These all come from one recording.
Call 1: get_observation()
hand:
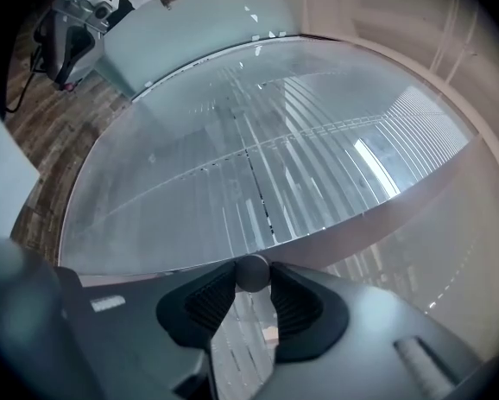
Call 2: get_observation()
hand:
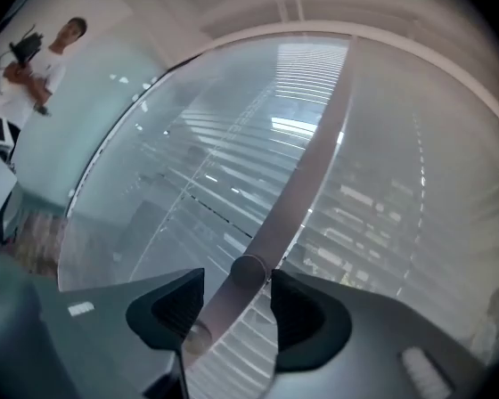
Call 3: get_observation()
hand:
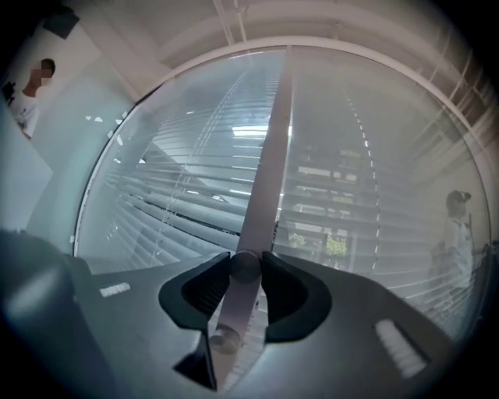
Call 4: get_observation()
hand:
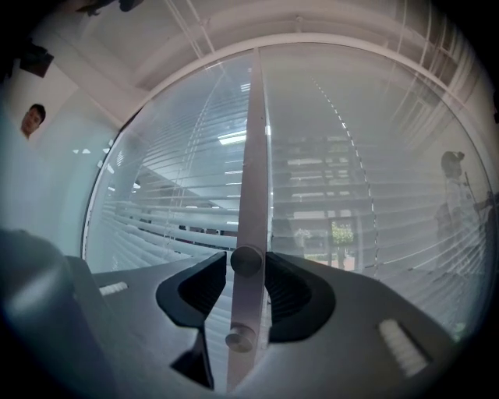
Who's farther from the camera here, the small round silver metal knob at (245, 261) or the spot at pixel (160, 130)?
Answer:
The spot at pixel (160, 130)
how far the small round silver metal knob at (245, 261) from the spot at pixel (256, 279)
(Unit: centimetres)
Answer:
2.3 cm
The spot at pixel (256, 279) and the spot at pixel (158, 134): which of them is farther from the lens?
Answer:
The spot at pixel (158, 134)
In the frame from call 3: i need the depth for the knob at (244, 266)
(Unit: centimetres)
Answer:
9.8 cm
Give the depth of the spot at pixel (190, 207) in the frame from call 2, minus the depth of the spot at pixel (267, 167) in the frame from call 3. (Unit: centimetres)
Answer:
7.5 cm
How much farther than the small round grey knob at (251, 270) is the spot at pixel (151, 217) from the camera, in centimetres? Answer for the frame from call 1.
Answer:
10.0 cm
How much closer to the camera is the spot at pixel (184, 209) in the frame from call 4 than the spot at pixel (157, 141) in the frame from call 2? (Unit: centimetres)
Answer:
13.6 cm
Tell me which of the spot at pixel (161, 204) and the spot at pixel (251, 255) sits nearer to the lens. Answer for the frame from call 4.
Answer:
The spot at pixel (251, 255)
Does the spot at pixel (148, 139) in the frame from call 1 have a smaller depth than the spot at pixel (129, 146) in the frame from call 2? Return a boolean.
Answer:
True
